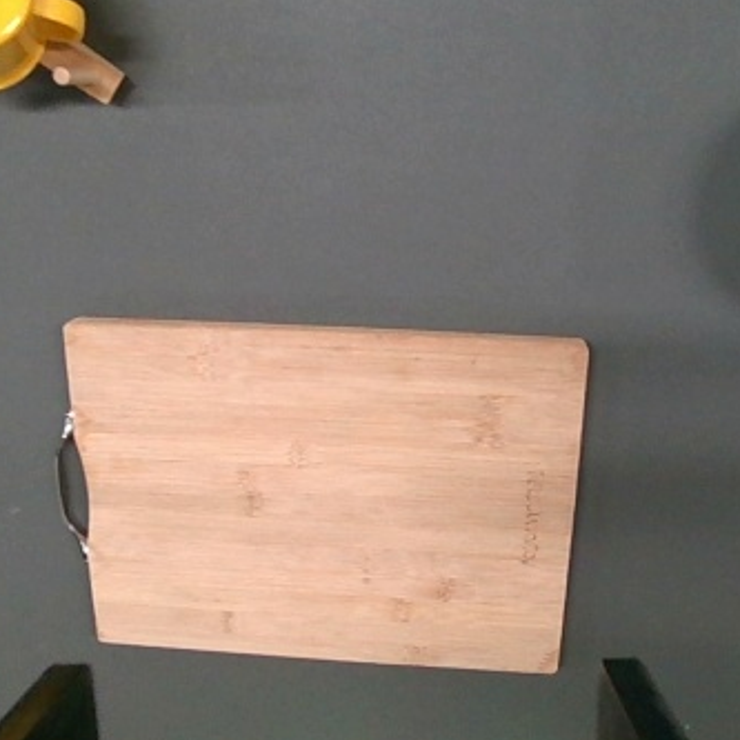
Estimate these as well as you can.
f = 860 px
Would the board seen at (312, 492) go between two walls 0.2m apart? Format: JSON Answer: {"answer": false}
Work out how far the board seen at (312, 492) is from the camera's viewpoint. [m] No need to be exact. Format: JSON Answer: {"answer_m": 0.57}
